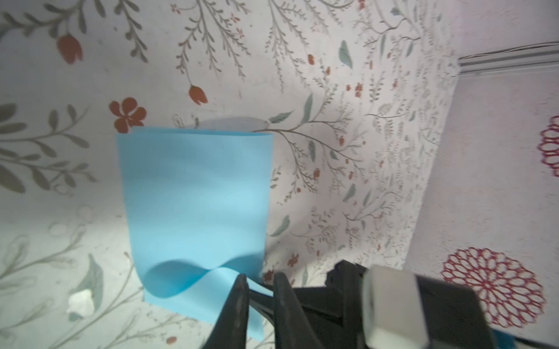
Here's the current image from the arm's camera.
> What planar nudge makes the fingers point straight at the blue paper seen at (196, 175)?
left by 4.2 centimeters; up by 2.8 centimeters
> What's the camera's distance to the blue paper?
roughly 12.9 centimeters
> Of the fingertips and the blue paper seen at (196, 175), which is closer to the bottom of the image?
the fingertips
